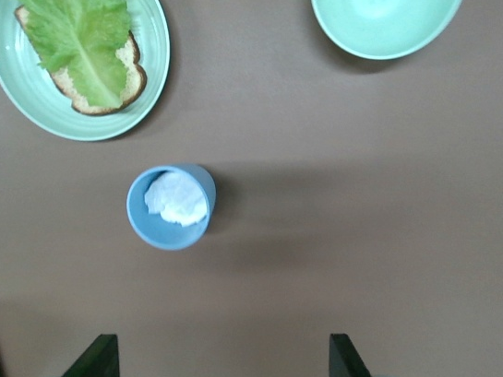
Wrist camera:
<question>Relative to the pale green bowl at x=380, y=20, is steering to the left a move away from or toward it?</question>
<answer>Away from.</answer>
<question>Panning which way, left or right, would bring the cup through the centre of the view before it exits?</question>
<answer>Left.</answer>
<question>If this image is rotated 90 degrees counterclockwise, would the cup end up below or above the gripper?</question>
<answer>Below.</answer>
